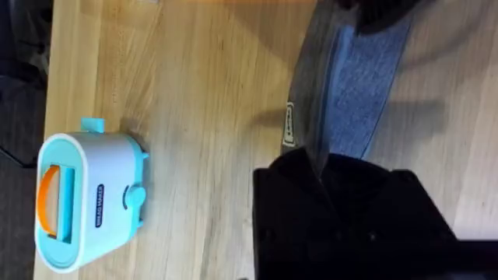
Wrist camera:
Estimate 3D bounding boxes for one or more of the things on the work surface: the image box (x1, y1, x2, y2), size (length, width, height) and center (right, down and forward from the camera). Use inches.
1. toy toaster: [34, 118, 148, 273]; [5.7, 2.9, 3.9]; [-6.3, 2.0, 12.2] in

